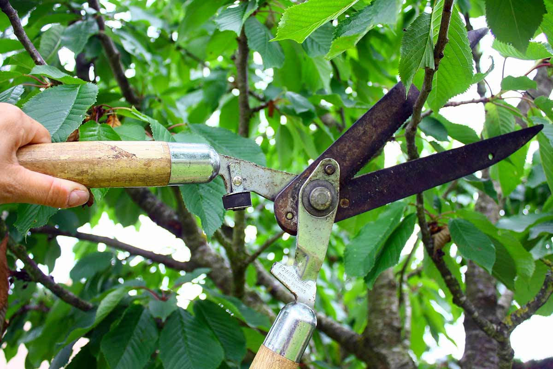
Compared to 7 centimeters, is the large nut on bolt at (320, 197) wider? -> No.
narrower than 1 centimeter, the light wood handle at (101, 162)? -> No.
